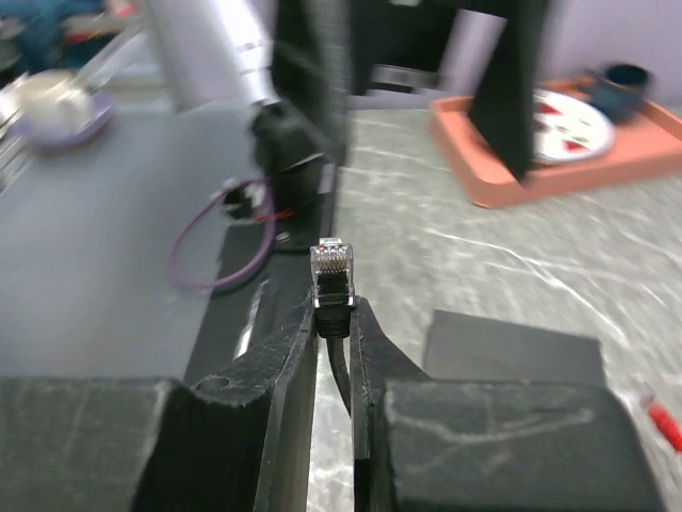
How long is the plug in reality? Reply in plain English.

Looks like 3.2cm.

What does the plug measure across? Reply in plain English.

Roughly 1.3cm.

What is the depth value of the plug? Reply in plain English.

Roughly 12.9cm.

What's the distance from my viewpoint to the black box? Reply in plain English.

About 39.3cm.

